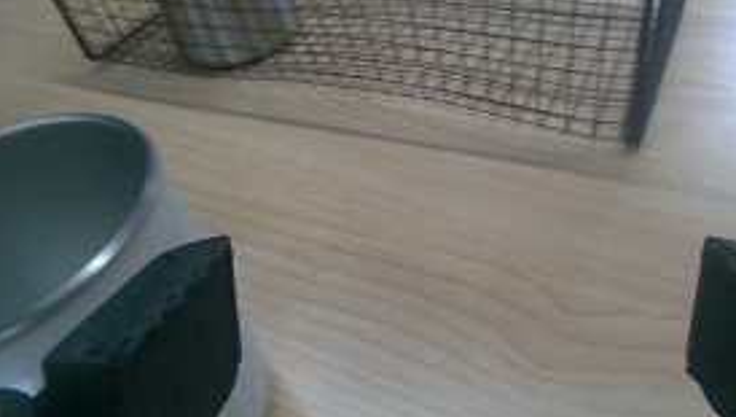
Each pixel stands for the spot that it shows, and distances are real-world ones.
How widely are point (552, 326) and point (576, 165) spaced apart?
0.090 meters

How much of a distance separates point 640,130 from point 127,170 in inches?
8.48

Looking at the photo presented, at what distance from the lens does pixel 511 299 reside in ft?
0.714

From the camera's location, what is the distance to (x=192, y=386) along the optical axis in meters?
0.076

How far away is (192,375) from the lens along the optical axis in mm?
76

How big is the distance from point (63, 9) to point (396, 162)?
263 millimetres

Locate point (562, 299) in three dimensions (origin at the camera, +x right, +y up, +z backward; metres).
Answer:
(0.073, -0.034, -0.213)

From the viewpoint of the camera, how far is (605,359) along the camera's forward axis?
193mm

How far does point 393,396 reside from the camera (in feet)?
0.654

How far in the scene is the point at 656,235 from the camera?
225 millimetres

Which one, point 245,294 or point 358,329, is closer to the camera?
point 358,329

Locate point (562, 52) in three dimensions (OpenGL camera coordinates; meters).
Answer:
(0.112, 0.090, -0.333)

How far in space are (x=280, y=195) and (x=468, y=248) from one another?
0.100 metres

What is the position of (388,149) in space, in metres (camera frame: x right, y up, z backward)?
(0.011, 0.030, -0.298)

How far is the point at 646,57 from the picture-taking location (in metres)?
0.240

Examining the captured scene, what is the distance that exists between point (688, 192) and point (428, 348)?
13.1cm

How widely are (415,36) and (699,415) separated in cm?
27.9

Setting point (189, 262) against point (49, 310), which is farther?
point (49, 310)

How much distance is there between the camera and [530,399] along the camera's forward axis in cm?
18.8

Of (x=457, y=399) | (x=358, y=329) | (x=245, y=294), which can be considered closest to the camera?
(x=457, y=399)

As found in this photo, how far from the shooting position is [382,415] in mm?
195

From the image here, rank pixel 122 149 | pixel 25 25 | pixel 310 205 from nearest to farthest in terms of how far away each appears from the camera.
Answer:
pixel 122 149 < pixel 310 205 < pixel 25 25

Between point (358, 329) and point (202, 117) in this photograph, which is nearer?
point (358, 329)
